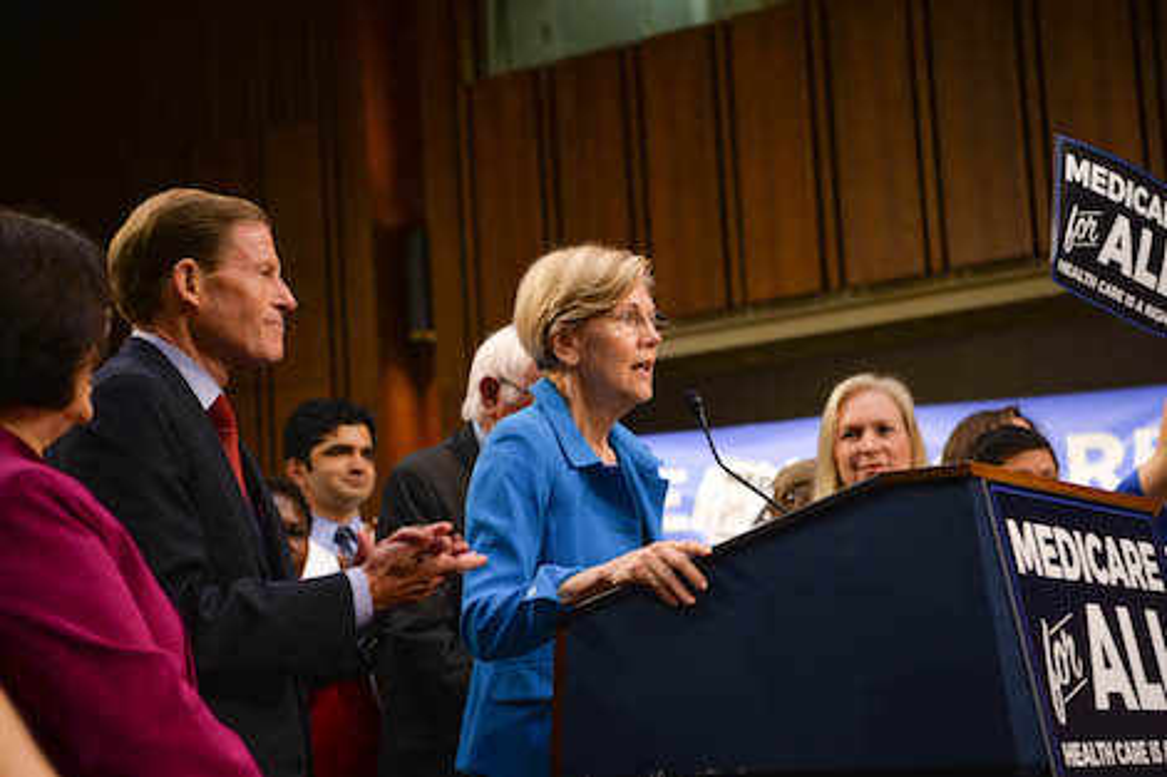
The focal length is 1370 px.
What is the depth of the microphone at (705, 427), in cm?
216.6
